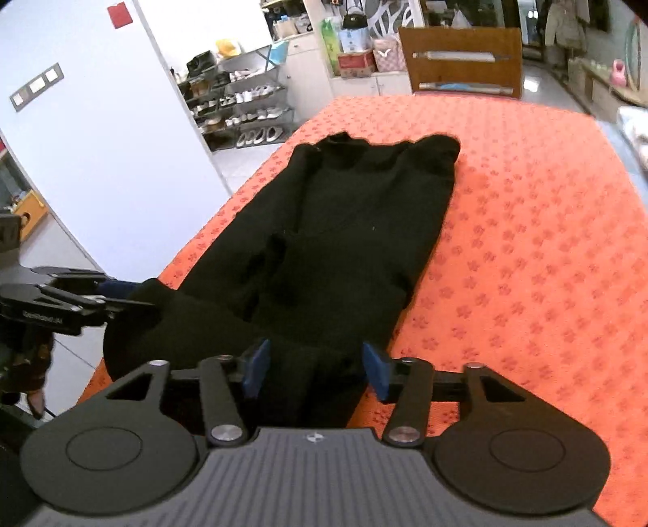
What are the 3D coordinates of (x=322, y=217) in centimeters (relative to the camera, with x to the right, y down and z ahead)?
(0.6, -5.7, 30.4)

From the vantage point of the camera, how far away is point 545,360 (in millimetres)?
172

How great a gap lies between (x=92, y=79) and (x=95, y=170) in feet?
1.408

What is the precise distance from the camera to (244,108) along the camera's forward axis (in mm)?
2498

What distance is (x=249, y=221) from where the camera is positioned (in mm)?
315

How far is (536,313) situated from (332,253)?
17.8 centimetres

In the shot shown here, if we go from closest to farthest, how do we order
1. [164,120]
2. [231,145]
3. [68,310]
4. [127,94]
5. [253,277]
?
1. [68,310]
2. [253,277]
3. [127,94]
4. [164,120]
5. [231,145]

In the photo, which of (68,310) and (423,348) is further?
(423,348)

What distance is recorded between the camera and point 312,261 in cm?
23.5

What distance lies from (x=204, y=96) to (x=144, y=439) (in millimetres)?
3264

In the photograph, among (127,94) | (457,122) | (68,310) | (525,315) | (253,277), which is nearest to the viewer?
(68,310)

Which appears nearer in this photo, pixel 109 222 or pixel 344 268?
pixel 344 268

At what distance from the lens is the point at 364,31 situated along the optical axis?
1794mm

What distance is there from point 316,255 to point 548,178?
316mm

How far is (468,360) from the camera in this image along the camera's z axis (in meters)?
0.194

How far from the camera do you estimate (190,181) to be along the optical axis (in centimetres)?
147.3

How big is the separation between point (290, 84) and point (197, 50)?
3.516 feet

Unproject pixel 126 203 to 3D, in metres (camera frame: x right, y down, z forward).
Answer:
(-0.877, -0.323, 1.174)

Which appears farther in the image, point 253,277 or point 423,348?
point 253,277

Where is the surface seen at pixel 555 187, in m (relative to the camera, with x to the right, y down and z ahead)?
(0.290, -0.105, 0.272)

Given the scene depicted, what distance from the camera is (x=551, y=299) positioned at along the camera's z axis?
0.650ft

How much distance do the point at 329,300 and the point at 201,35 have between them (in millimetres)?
3097

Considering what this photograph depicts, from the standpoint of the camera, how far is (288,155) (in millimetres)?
453
